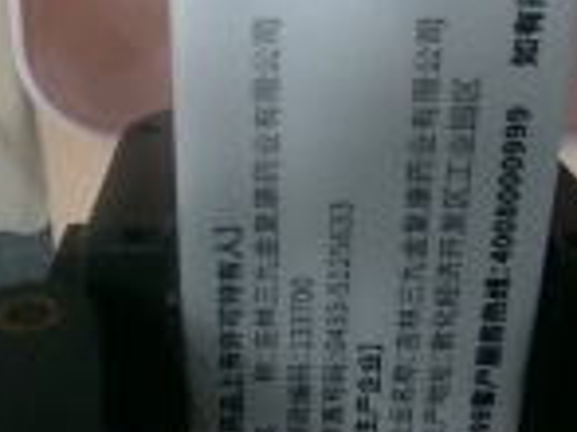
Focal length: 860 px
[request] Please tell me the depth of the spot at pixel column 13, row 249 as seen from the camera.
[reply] Approx. 106.4 cm
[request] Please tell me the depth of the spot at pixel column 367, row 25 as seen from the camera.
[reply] Approx. 6.2 cm
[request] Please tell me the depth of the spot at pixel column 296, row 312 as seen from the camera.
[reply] Approx. 7.4 cm
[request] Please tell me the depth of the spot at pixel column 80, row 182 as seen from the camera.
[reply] Approx. 34.7 cm
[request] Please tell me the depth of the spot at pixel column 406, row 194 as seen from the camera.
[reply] Approx. 6.9 cm
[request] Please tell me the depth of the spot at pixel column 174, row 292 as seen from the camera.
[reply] Approx. 7.7 cm
